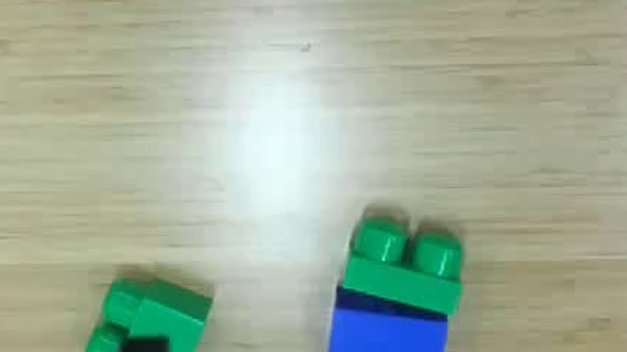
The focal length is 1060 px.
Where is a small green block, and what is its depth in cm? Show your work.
Location: (398, 268)
Edge pixels: (351, 250), (458, 277)
Size in the image = sqrt((458 - 351)**2 + (277 - 250)**2) = 110 px
Real size ~ 6.0 cm
Depth = focal length * real size / size in the image = 1060 * 6.0 / 110 = 57.8 cm
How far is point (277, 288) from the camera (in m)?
0.619
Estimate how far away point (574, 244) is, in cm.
58.9
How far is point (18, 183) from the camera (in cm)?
61.1
